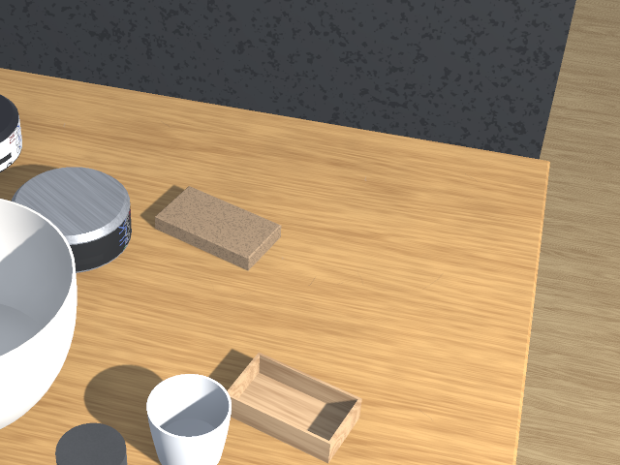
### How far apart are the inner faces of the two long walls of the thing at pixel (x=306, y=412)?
1.5 inches

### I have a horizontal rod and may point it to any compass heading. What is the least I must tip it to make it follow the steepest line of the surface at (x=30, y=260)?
79 degrees

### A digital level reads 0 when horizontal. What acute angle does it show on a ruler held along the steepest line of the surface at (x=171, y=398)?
83 degrees

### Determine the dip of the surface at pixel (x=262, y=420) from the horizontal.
90 degrees

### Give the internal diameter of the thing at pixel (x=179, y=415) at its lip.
1.8 inches

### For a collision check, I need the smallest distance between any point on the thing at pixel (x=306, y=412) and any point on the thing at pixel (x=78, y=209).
5.6 inches

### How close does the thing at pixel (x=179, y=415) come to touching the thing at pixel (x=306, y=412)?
0.5 inches

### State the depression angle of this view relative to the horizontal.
41 degrees

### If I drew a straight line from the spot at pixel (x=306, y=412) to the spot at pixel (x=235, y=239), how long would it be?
6.1 inches

